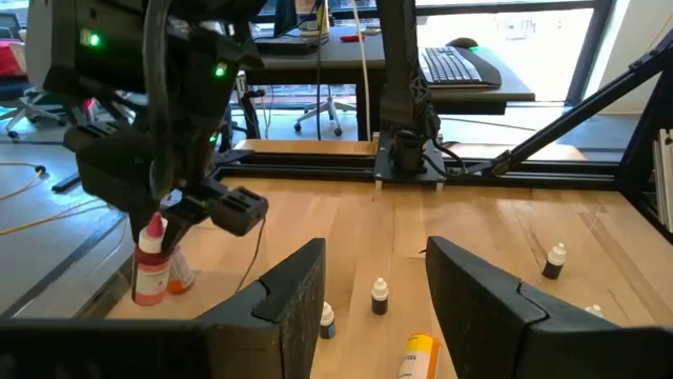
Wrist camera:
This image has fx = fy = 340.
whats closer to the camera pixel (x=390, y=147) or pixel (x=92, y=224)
pixel (x=390, y=147)

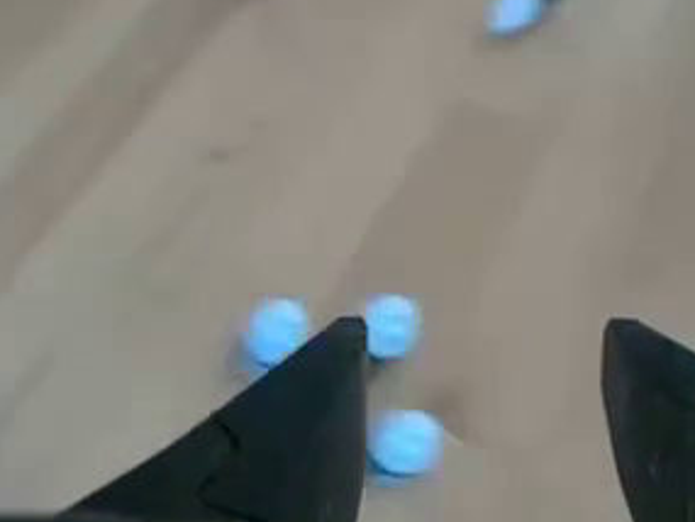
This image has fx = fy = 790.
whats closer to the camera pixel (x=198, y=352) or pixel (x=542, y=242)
pixel (x=198, y=352)

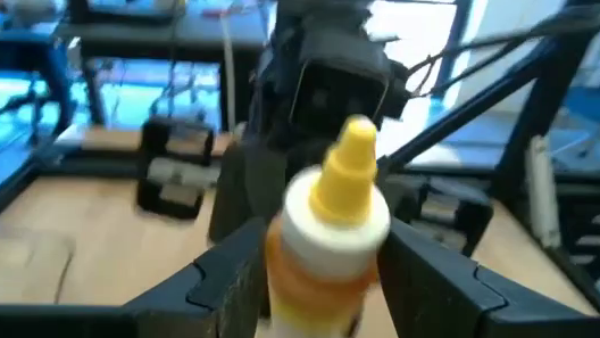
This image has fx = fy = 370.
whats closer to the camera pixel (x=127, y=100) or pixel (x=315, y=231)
pixel (x=315, y=231)

